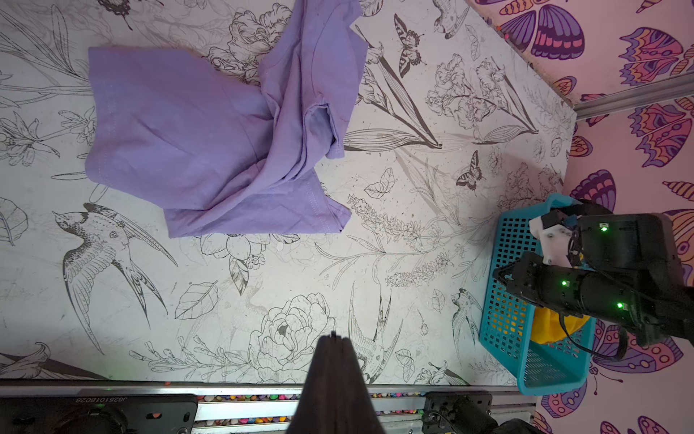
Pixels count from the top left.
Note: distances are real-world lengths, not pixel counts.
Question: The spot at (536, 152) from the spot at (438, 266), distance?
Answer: 0.394 m or so.

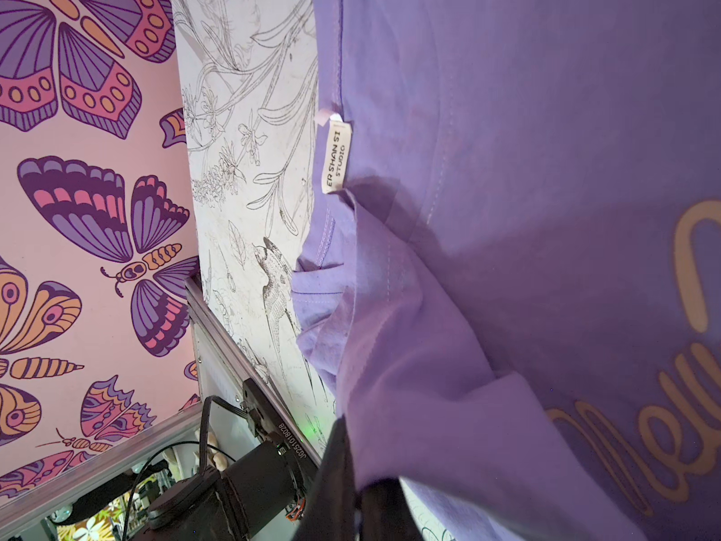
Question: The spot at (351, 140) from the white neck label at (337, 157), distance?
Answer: 0.013 m or so.

